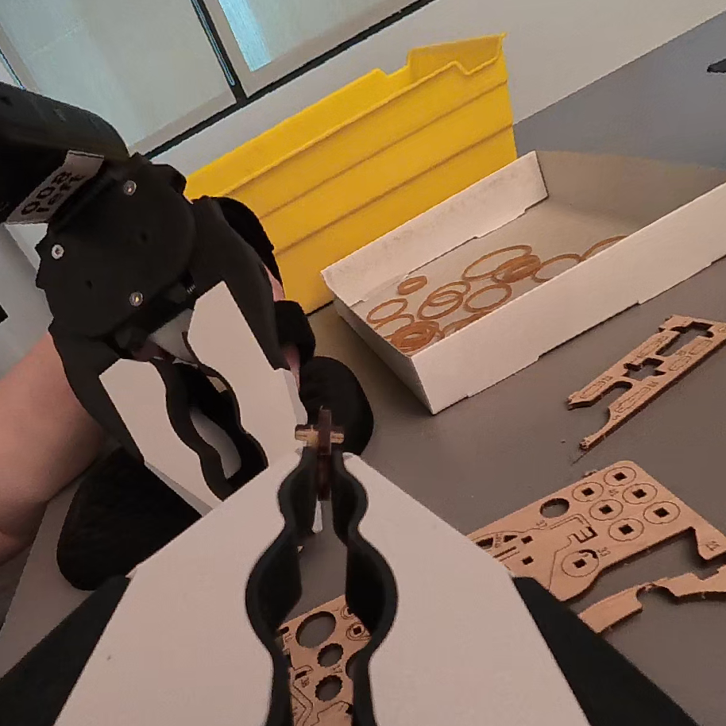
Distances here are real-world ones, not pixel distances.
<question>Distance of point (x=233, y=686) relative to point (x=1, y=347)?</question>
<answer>284 cm</answer>
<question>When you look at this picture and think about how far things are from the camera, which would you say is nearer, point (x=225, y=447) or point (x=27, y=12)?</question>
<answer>point (x=225, y=447)</answer>
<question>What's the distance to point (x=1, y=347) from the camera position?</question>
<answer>252 cm</answer>
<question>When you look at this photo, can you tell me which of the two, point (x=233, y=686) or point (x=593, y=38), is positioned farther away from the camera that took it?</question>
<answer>point (x=593, y=38)</answer>
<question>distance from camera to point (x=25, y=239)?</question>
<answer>254 cm</answer>
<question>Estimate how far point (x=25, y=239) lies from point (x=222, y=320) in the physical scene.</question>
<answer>264 cm</answer>
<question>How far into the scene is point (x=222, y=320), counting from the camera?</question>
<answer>25 cm</answer>
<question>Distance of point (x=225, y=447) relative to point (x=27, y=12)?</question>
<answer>283 cm</answer>
